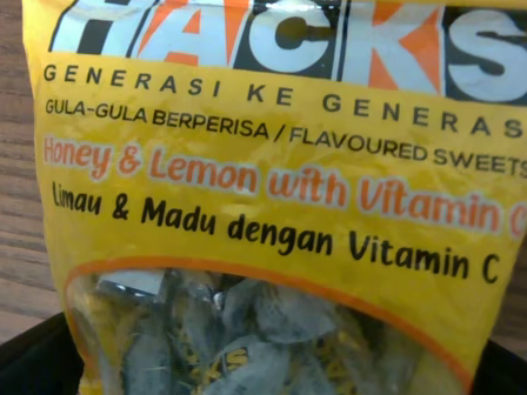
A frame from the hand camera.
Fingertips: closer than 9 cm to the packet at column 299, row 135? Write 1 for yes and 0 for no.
1
